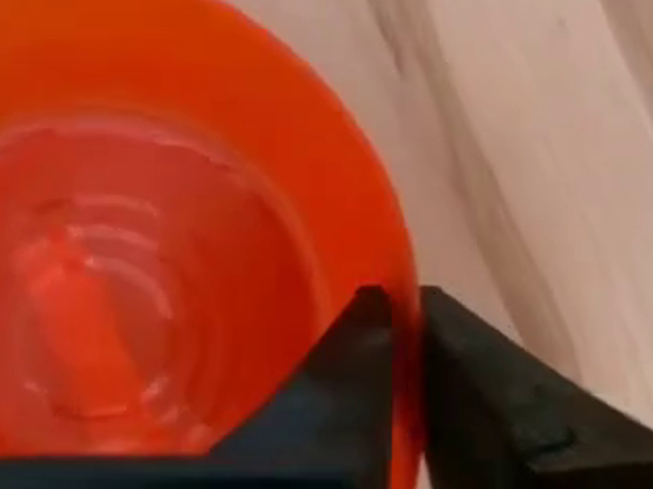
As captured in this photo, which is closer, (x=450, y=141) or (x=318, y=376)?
(x=318, y=376)

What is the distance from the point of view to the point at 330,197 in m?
0.127

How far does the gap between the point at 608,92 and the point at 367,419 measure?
110 millimetres

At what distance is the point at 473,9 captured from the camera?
142mm

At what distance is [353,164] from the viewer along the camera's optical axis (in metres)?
0.123

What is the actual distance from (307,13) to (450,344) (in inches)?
3.33

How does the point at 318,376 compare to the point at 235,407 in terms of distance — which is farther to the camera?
the point at 235,407

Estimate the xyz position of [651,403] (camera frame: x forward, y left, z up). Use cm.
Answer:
(14.5, -7.1, -3.4)

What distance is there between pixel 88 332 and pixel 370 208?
0.199 ft

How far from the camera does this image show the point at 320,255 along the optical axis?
0.132m

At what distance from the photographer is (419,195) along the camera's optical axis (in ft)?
0.461

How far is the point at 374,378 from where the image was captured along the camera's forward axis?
0.074 meters

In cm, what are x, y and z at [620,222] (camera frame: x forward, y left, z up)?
(14.4, -6.4, 0.5)

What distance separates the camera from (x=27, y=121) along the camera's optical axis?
0.426 ft

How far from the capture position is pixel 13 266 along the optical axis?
13.2 cm

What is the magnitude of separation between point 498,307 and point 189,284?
6.4cm

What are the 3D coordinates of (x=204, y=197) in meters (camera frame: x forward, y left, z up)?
(0.133, 0.024, 0.009)

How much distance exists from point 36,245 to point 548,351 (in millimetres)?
107

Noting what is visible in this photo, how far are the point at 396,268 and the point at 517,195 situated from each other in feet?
0.148

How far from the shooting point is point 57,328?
0.133 metres
